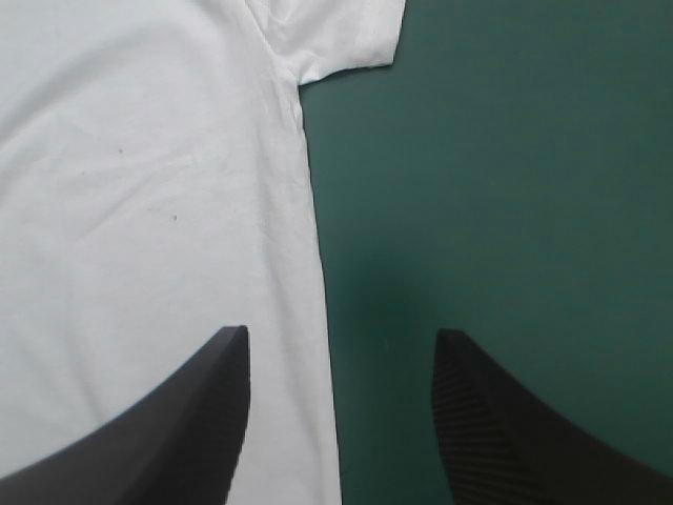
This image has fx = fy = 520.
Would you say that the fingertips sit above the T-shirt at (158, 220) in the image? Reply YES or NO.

NO.

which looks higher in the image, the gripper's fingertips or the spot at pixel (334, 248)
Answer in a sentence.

In the image, the spot at pixel (334, 248) appears higher than the gripper's fingertips.

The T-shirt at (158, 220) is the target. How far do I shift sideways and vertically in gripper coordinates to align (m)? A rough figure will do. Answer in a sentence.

It's 0.11 metres left and 0.03 metres down in the gripper's frame.

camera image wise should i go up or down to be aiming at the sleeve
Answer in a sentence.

Move up in the image.

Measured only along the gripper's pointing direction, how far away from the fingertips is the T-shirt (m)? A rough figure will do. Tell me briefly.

About 0.19 metres, forward only.

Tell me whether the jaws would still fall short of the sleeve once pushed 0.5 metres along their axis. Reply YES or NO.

NO

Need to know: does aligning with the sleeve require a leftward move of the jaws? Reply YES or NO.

YES

